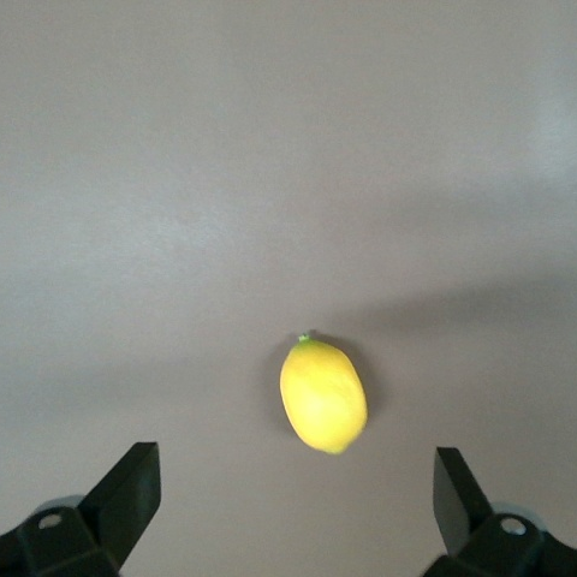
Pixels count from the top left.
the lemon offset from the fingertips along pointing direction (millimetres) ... 178
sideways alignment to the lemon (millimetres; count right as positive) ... 6
